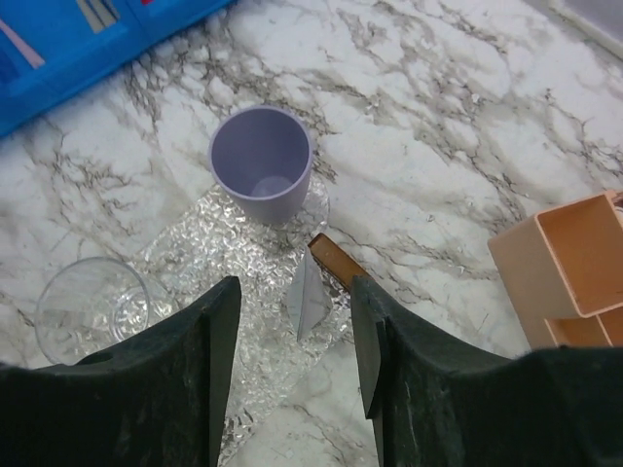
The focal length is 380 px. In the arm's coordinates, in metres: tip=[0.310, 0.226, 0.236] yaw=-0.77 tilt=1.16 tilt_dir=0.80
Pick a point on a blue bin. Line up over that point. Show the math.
Blue bin: at (79, 55)
Spot straight below the gripper: (306, 320)
Offset right in the image ≈ -0.220 m
Offset up in the image ≈ 0.253 m
Image right, in the arm's axes = (cos(yaw), sin(yaw)) = (cos(-0.77), sin(-0.77)) = (0.718, -0.696)
Image up, in the arm's axes = (-sin(yaw), cos(yaw)) = (0.696, 0.718)
Move = offset right × image right + offset up × image up = -0.220 × (0.718, -0.696) + 0.253 × (0.696, 0.718) = (0.018, 0.335) m
Target = tip + move = (0.310, 0.226) + (0.018, 0.335) = (0.328, 0.561) m
Distance to move = √(0.018² + 0.335²) = 0.335 m
Lined up already (within 0.02 m)? 0.335 ≥ 0.02, so no
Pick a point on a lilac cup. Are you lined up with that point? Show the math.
Lilac cup: at (260, 148)
Spot straight below the gripper: (306, 320)
Offset right in the image ≈ -0.037 m
Offset up in the image ≈ 0.143 m
Image right, in the arm's axes = (cos(yaw), sin(yaw)) = (cos(-0.77), sin(-0.77)) = (0.718, -0.696)
Image up, in the arm's axes = (-sin(yaw), cos(yaw)) = (0.696, 0.718)
Move = offset right × image right + offset up × image up = -0.037 × (0.718, -0.696) + 0.143 × (0.696, 0.718) = (0.073, 0.128) m
Target = tip + move = (0.310, 0.226) + (0.073, 0.128) = (0.383, 0.354) m
Distance to move = √(0.073² + 0.128²) = 0.147 m
Lined up (within 0.02 m)? 0.147 ≥ 0.02, so no
